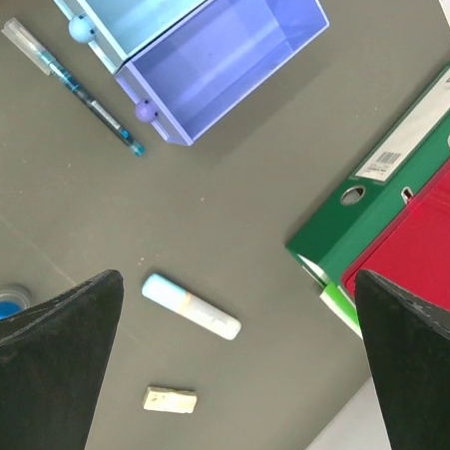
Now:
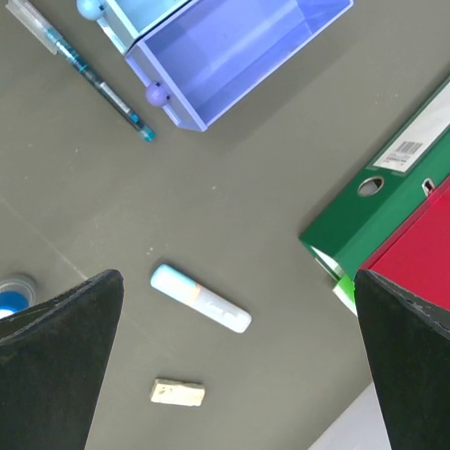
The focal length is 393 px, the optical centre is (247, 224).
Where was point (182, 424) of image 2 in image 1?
[174, 431]
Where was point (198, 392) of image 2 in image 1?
[190, 399]
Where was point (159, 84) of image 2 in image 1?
[147, 101]
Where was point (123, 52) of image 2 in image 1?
[113, 72]
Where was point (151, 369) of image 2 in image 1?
[143, 377]
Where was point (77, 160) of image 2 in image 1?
[70, 174]
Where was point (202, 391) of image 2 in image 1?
[194, 398]
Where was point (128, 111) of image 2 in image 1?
[118, 127]
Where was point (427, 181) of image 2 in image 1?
[406, 189]
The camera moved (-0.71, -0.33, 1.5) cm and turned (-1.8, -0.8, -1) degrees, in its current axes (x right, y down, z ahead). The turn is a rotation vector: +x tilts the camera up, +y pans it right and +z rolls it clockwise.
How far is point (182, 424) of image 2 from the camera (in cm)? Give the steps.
Match in image 1: (174, 431)
Lens distortion: small
Without the rotation = (174, 431) rotated by (1.8, 0.8, 1) degrees = (177, 414)
Shift in y = 414 − 424 = -10 px
Pixels from centre = 414 − 224 = 190 px
Depth = (focal length × move down − pixels from centre × move ahead) / shift = (393 × (-0.33) − 190 × 1.5) / (-10) = (-129.69 − 285) / (-10) = -414.69 / (-10) = 41.5 cm
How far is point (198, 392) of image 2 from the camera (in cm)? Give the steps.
Match in image 1: (190, 399)
Lens distortion: small
Without the rotation = (190, 399) rotated by (1.8, 0.8, 1) degrees = (193, 383)
Shift in y = 383 − 392 = -9 px, too small to triangulate
Estimated depth ≈ 41.3 cm
